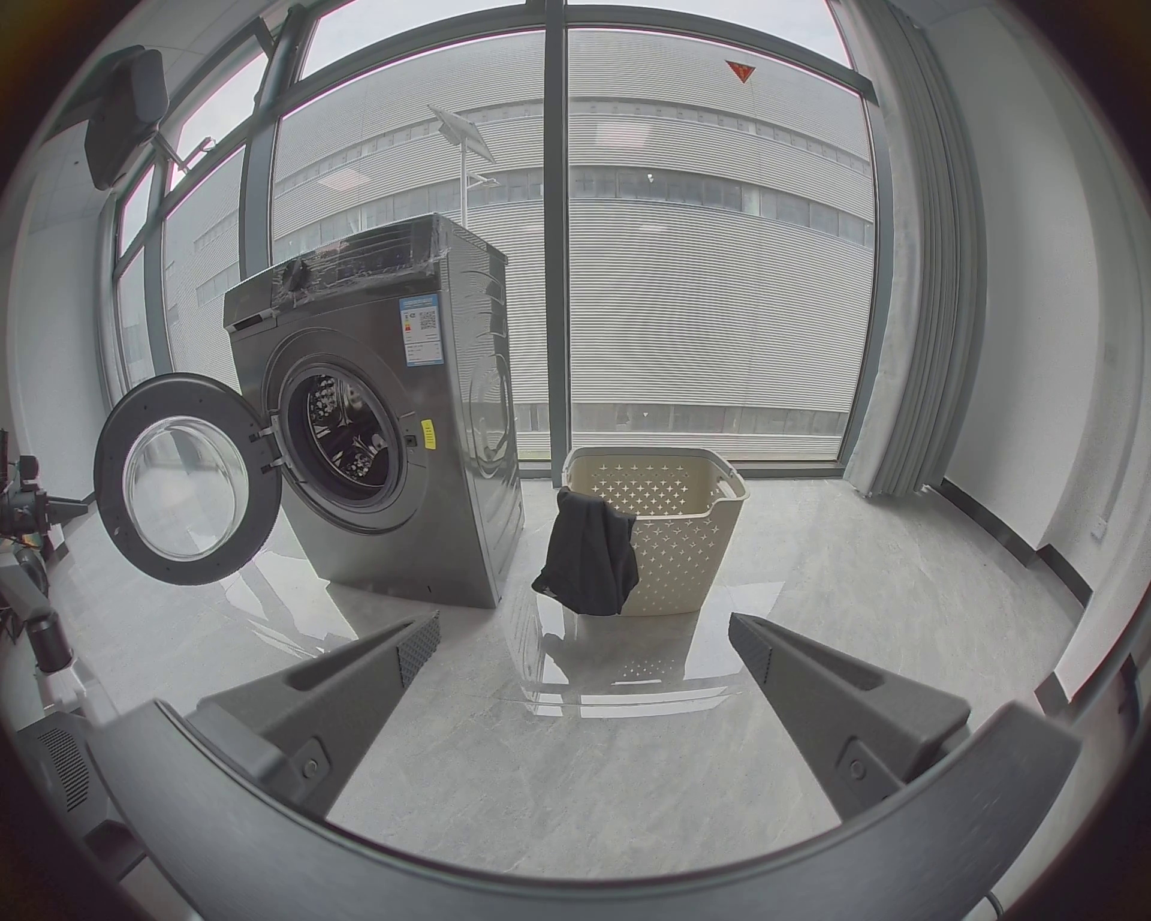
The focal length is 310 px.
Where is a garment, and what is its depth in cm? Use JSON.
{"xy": [588, 554], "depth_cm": 55.5}
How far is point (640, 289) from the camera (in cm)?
108.7
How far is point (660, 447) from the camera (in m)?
0.783
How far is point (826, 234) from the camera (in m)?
0.911
